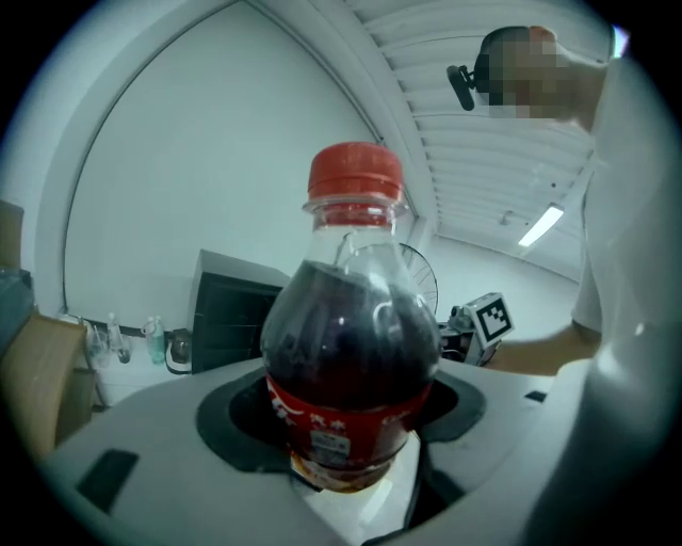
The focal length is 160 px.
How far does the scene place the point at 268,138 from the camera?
0.749 meters

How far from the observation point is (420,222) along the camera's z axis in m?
2.914

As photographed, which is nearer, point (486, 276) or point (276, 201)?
point (276, 201)

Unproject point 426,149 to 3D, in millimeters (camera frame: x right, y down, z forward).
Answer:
(1088, -1605, 1644)

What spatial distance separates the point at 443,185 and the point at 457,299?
2.376 m

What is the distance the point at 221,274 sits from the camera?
0.361 metres

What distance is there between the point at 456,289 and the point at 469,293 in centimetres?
29.7

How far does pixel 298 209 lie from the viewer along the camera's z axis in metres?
1.088

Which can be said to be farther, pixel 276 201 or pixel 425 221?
pixel 425 221

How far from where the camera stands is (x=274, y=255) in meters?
1.055

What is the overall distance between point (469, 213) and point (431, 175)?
115.8 cm

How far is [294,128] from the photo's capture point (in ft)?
2.745

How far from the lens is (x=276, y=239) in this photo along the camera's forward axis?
3.388ft

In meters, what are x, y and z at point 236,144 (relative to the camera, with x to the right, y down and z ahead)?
(-0.586, -0.707, 0.642)

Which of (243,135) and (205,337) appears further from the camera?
(243,135)

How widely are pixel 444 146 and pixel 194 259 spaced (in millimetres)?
2631

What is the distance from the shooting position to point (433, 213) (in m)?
2.920
